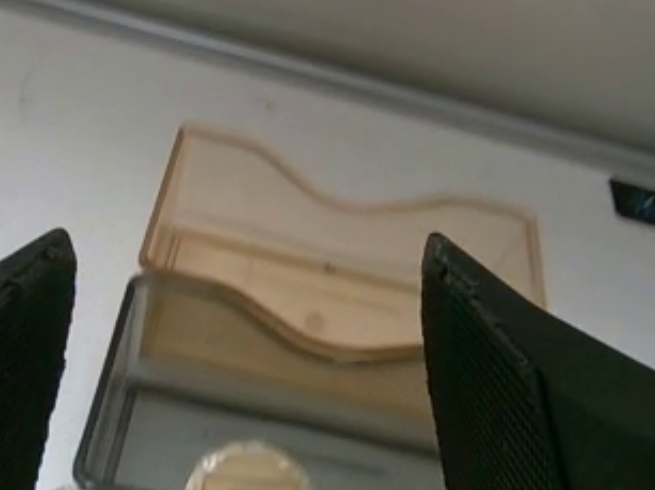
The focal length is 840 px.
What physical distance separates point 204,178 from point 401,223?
9.2 centimetres

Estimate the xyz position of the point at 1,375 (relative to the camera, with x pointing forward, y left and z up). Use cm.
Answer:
(11.1, 4.4, -1.7)

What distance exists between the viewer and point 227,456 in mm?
171

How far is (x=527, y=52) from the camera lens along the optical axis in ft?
1.726

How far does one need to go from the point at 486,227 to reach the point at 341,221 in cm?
6.5

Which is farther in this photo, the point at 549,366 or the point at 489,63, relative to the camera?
the point at 489,63

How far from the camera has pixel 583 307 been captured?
17.31 inches

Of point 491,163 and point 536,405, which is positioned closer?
point 536,405

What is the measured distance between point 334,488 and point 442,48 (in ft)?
0.976

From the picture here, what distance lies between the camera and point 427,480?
35.5cm

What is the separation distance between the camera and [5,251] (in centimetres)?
36.6

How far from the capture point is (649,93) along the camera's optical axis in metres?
0.542

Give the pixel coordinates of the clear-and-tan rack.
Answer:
[332,255]

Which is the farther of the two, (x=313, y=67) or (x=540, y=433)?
(x=313, y=67)

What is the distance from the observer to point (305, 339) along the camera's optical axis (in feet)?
1.060

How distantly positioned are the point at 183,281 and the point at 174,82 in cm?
19.1

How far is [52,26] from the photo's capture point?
0.461 meters

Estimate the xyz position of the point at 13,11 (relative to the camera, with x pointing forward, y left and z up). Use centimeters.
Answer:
(46.4, 18.1, 13.5)
